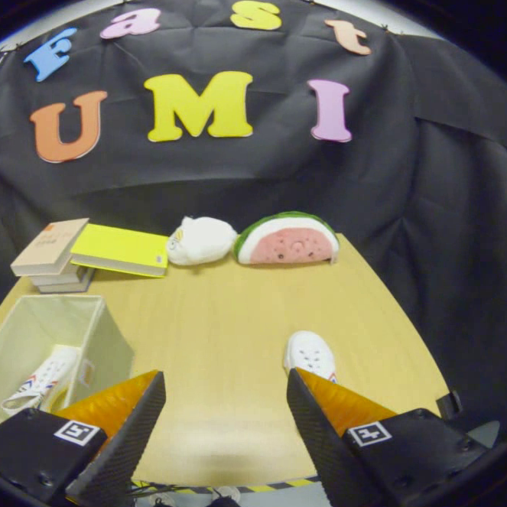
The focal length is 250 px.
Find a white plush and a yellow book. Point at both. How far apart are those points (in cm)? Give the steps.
White plush: at (200, 241), depth ≈ 63.1 cm
Yellow book: at (120, 251), depth ≈ 60.3 cm
Gap across the image ≈ 21.5 cm
Depth gap = 63.1 − 60.3 = 2.8 cm
Total distance = √(gap across the image² + depth gap²) = √(21.5² + 2.8²) = 21.7 cm
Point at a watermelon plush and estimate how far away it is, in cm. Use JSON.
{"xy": [287, 241], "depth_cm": 62.8}
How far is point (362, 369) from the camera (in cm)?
37.6
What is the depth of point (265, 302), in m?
0.56
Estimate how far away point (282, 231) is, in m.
0.61
